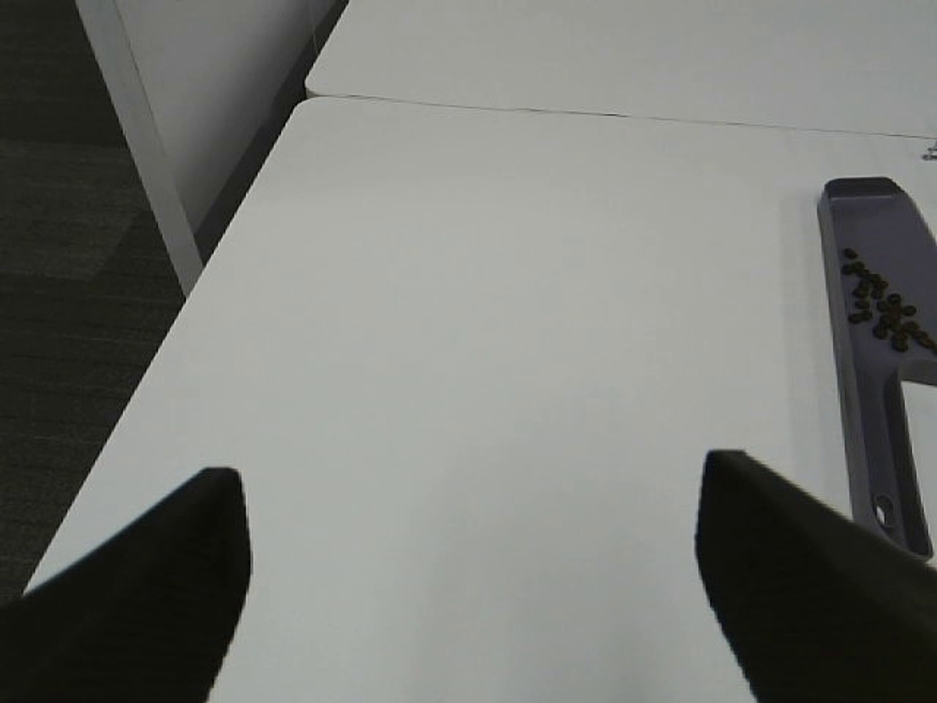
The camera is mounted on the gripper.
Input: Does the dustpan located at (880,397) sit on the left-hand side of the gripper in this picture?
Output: no
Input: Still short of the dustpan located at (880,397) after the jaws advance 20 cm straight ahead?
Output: yes
